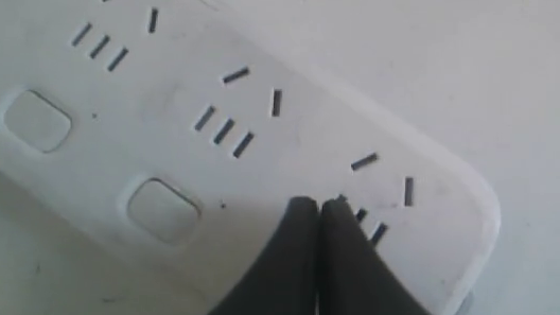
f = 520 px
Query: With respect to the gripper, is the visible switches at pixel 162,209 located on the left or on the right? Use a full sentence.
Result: With respect to the fingers, the visible switches at pixel 162,209 is located on the left.
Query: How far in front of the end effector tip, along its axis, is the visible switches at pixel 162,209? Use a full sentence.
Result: Along the gripper's pointing direction, the visible switches at pixel 162,209 lies ahead of the fingertips by 3.2 cm.
